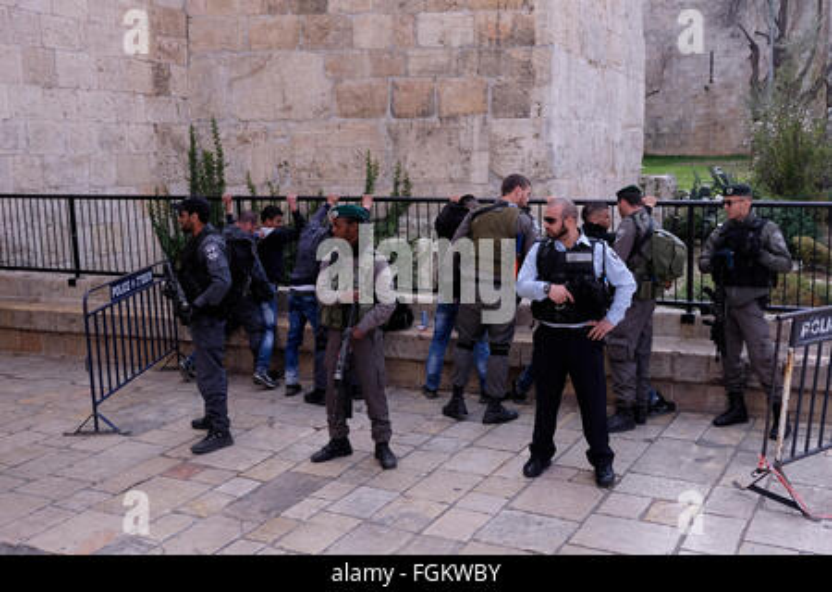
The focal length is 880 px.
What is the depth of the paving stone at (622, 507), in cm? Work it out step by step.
Edge pixels: (603, 502), (646, 508)
True size ≈ 26.4 cm
Size in the image = sqrt((646 - 603)^2 + (508 - 502)^2) = 43 px
Distance = focal length * true size / size in the image = 880 * 26.4 / 43 = 540.3 cm
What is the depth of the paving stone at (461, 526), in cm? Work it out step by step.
Edge pixels: (424, 533), (491, 517)
True size ≈ 40.0 cm
Size in the image = sqrt((491 - 424)^2 + (533 - 517)^2) = 69 px
Distance = focal length * true size / size in the image = 880 * 40.0 / 69 = 510.1 cm
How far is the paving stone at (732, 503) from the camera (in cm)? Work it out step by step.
Edge pixels: (707, 497), (757, 507)
True size ≈ 30.7 cm
Size in the image = sqrt((757 - 707)^2 + (507 - 497)^2) = 51 px
Distance = focal length * true size / size in the image = 880 * 30.7 / 51 = 529.7 cm
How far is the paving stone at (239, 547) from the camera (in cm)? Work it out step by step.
Edge pixels: (219, 551), (261, 551)
True size ≈ 23.0 cm
Size in the image = 261 - 219 = 42 px
Distance = focal length * true size / size in the image = 880 * 23.0 / 42 = 481.9 cm
